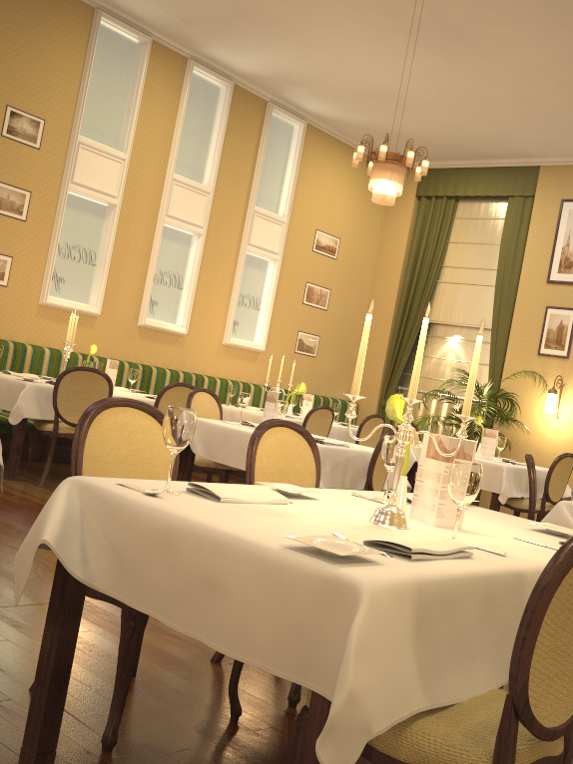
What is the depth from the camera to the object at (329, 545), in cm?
189.3
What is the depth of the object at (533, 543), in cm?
267.4
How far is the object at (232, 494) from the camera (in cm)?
249.0
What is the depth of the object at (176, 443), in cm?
235.6
